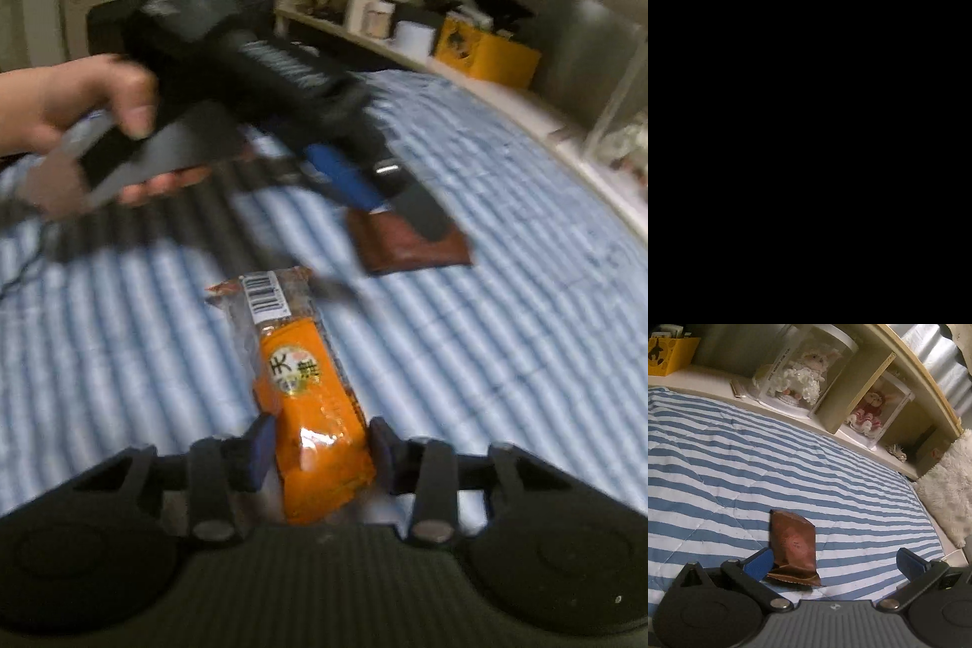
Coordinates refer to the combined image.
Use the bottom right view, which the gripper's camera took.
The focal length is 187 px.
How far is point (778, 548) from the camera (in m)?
0.15
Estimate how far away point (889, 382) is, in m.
0.40
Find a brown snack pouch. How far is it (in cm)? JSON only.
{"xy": [793, 546], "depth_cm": 15.6}
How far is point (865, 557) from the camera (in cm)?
24.6
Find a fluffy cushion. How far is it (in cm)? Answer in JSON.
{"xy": [960, 484], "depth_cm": 55.9}
